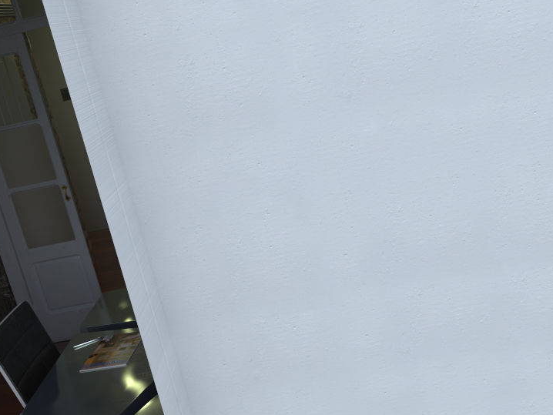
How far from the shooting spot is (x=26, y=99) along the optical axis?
178 inches

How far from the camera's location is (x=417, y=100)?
1.56m

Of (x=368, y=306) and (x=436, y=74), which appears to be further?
(x=368, y=306)

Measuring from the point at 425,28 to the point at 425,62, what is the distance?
77 mm

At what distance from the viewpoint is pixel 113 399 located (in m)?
2.72

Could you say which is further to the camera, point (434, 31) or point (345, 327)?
point (345, 327)

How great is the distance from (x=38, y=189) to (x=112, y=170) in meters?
3.40

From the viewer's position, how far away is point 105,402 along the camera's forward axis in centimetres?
271

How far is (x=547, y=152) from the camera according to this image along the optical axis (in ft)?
5.19

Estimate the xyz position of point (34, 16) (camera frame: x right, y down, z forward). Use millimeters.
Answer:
(-1564, -1233, 4355)

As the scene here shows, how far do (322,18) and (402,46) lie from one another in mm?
191

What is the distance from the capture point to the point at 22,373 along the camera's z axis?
9.93 ft

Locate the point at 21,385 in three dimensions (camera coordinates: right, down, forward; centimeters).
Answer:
(-110, 77, 297)

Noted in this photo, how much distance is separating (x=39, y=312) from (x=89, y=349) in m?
1.95

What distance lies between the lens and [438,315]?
5.62 ft

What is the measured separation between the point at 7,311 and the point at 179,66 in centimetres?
400

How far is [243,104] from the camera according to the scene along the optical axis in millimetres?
1576

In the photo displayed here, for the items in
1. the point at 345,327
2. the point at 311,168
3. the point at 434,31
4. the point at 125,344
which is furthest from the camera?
the point at 125,344

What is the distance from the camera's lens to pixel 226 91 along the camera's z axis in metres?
1.57

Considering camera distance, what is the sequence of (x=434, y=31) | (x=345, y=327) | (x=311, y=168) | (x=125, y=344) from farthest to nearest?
(x=125, y=344)
(x=345, y=327)
(x=311, y=168)
(x=434, y=31)

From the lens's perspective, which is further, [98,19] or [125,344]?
[125,344]

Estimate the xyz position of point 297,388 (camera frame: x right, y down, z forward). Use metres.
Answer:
(0.05, 0.47, 1.79)

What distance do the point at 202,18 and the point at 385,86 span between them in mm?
444
